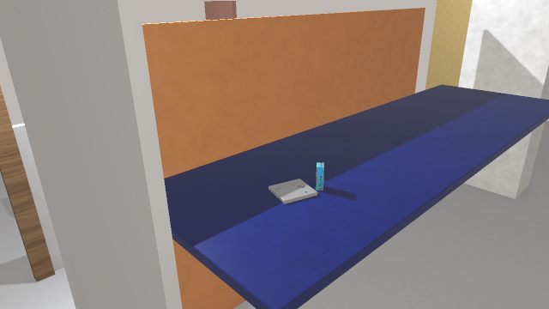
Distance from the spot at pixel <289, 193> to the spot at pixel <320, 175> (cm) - 10.0 cm
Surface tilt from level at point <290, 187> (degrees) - 0°
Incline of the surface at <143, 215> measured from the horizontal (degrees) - 90°
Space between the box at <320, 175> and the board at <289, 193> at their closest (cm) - 1.1 cm
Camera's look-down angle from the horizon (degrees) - 22°
